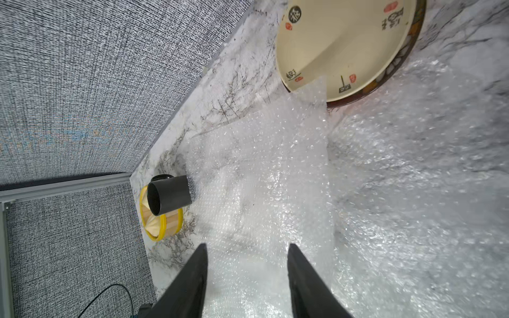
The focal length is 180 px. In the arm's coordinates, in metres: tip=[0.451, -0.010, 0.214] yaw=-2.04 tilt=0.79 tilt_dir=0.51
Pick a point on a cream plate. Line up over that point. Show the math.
Cream plate: pixel (344, 44)
Going straight down, the gripper lands at: (341, 187)
Offset right in the picture ≈ 0.003 m
Offset up in the picture ≈ 0.174 m
Picture right, in the arm's axes = (cos(yaw), sin(yaw)) = (cos(-2.04), sin(-2.04)) = (-0.452, -0.892)
Picture up, in the arm's axes = (-sin(yaw), cos(yaw)) = (0.892, -0.452)
Move = offset right · picture right + offset up · picture up = 0.003 · (-0.452, -0.892) + 0.174 · (0.892, -0.452) = (0.154, -0.081) m
Goal = tip + move = (0.451, -0.010) + (0.154, -0.081) = (0.605, -0.091) m
Distance to move = √(0.154² + (-0.081)²) = 0.174 m
Lined up already (within 0.02 m)? 0.174 ≥ 0.02, so no
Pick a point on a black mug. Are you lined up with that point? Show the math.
Black mug: pixel (171, 198)
Going straight down, the gripper lands at: (341, 187)
Offset right in the picture ≈ -0.364 m
Offset up in the picture ≈ -0.070 m
Picture right, in the arm's axes = (cos(yaw), sin(yaw)) = (cos(-2.04), sin(-2.04)) = (-0.452, -0.892)
Picture up, in the arm's axes = (-sin(yaw), cos(yaw)) = (0.892, -0.452)
Move = offset right · picture right + offset up · picture up = -0.364 · (-0.452, -0.892) + (-0.070) · (0.892, -0.452) = (0.102, 0.356) m
Goal = tip + move = (0.451, -0.010) + (0.102, 0.356) = (0.553, 0.346) m
Distance to move = √(0.102² + 0.356²) = 0.370 m
Lined up (within 0.02 m)? 0.370 ≥ 0.02, so no
